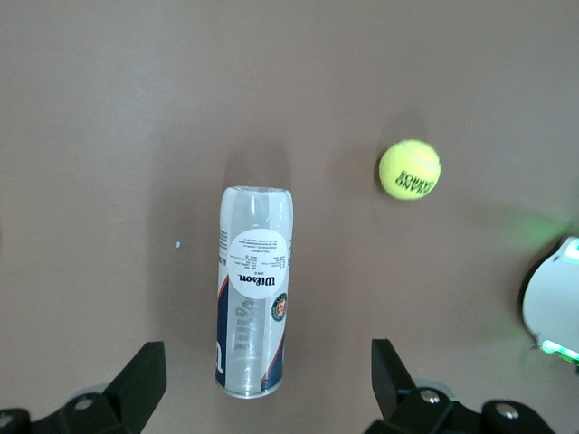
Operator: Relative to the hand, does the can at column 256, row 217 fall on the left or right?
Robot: Left, judging by the image.
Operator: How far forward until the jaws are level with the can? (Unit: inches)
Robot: About 6.9 in along the axis.
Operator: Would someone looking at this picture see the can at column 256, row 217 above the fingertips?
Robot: Yes.
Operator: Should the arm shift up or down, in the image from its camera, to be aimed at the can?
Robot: Head up to aim at the can.
